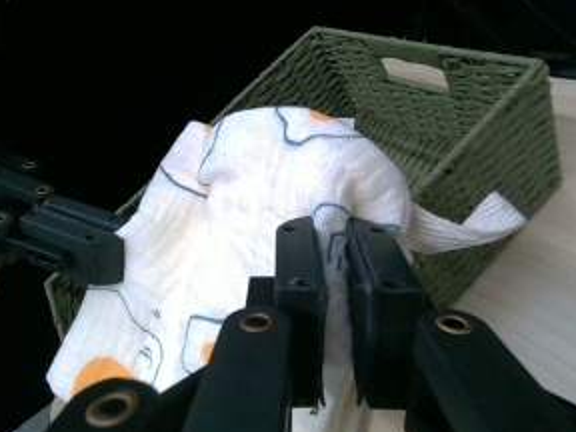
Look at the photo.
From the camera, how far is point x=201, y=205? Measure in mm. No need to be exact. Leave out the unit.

176

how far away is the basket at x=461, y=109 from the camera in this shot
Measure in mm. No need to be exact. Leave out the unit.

379

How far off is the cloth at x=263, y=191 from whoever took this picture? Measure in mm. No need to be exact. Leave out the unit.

151

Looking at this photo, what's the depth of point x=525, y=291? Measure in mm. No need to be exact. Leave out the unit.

316

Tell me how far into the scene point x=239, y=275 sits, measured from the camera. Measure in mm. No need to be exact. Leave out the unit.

145

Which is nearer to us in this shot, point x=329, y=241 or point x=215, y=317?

point x=329, y=241

